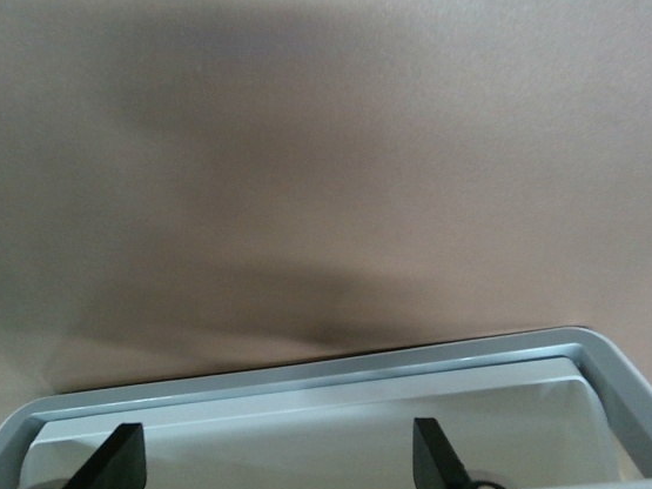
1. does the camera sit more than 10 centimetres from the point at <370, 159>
yep
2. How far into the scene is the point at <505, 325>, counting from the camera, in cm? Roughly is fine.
Depth: 21 centimetres.
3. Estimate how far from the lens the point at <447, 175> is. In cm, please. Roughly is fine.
About 17 centimetres.
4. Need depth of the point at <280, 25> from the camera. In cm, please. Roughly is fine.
14 centimetres.
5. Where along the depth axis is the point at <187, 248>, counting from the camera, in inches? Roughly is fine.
Close to 7 inches.
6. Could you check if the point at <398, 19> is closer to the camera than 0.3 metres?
yep
